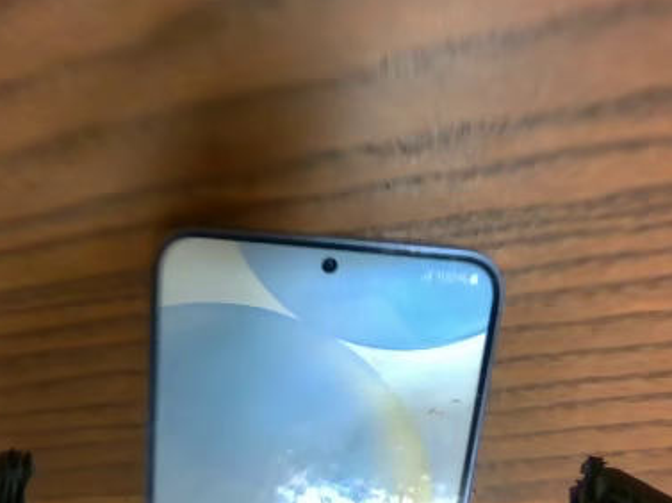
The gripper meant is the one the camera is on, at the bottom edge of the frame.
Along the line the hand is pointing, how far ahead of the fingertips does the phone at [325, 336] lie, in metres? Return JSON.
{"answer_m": 0.039}
